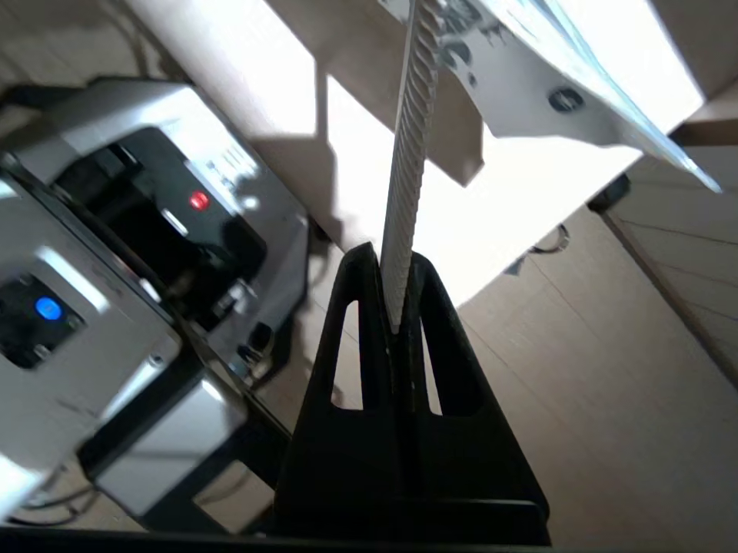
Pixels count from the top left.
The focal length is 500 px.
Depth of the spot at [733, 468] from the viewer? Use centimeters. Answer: roughly 126.4 centimeters
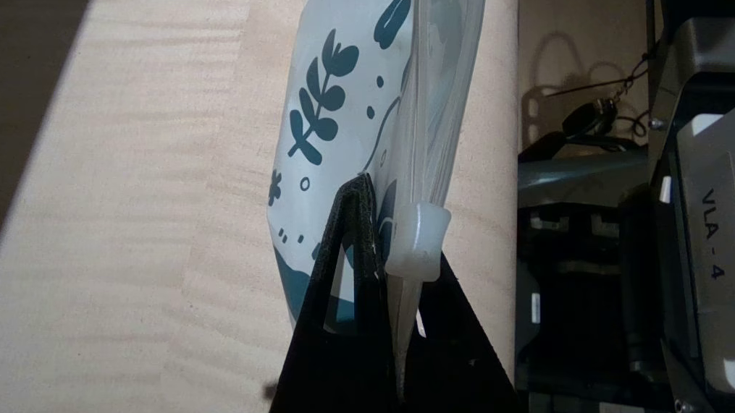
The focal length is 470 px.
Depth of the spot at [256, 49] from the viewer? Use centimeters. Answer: roughly 20.7 centimeters
